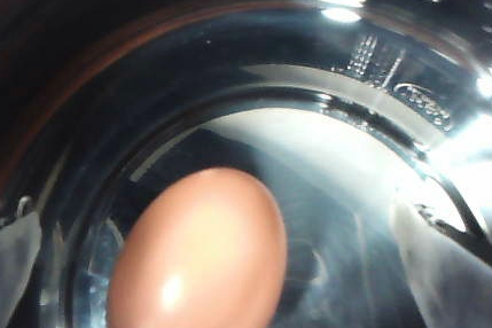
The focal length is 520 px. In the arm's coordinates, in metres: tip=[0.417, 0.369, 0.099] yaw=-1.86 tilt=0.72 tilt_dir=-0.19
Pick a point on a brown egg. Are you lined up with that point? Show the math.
Brown egg: at (197, 275)
Spot straight below the gripper: (219, 213)
Gap right in the image ≈ -0.004 m
Gap up in the image ≈ -0.016 m
Image right, in the arm's axes = (cos(yaw), sin(yaw)) = (cos(-1.86), sin(-1.86)) = (-0.285, -0.958)
Image up, in the arm's axes = (-sin(yaw), cos(yaw)) = (0.958, -0.285)
Move = gap right × image right + gap up × image up = -0.004 × (-0.285, -0.958) + (-0.016) × (0.958, -0.285) = (-0.014, 0.008) m
Target = tip + move = (0.417, 0.369) + (-0.014, 0.008) = (0.403, 0.377) m
Length of the move = √((-0.014)² + 0.008²) = 0.016 m
Lined up (within 0.02 m)? 0.016 < 0.02, so yes
